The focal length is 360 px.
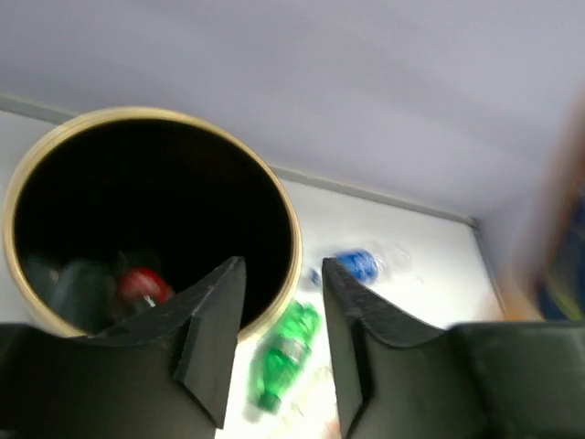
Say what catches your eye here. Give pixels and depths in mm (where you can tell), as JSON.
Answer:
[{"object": "blue-labelled bottle", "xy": [356, 265], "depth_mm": 626}, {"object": "red-labelled bottle", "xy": [139, 287]}, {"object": "green bottle", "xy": [283, 352], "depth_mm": 490}, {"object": "bin", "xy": [146, 219], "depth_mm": 418}]

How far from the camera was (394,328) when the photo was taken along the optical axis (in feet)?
0.244

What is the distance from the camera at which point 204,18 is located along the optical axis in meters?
0.473

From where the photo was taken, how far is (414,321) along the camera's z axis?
0.081 m

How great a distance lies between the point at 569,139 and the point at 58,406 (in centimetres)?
95.5

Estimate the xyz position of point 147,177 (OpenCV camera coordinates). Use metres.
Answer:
(-0.154, -0.049, 0.373)

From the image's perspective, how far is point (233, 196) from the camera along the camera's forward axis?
378 millimetres

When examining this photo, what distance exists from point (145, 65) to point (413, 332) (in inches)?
22.64

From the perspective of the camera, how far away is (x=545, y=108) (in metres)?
0.665

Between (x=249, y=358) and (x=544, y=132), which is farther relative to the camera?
(x=544, y=132)

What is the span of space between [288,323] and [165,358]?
479mm

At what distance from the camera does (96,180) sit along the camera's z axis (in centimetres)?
33.6

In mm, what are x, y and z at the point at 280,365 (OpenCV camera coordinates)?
(-20, 191, 485)

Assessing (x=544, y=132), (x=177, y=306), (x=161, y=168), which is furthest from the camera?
(x=544, y=132)

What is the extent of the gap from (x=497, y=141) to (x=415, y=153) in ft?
0.561

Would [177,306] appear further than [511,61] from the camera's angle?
No

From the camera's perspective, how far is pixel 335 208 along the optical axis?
2.483 ft

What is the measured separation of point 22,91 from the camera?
0.541m
